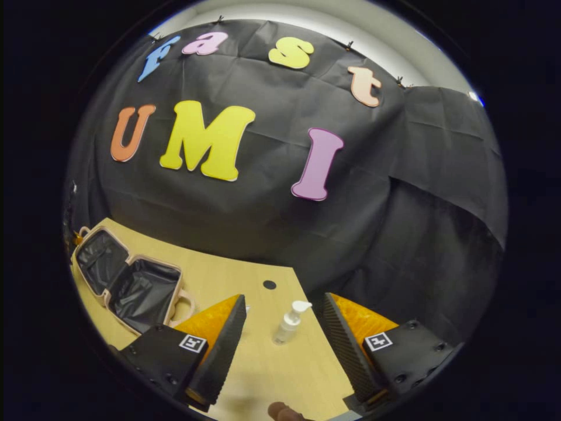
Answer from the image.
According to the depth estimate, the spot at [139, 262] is 0.511 m from the camera.
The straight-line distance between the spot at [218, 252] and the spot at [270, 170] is 0.474 m.
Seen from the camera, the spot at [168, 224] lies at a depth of 0.757 m.
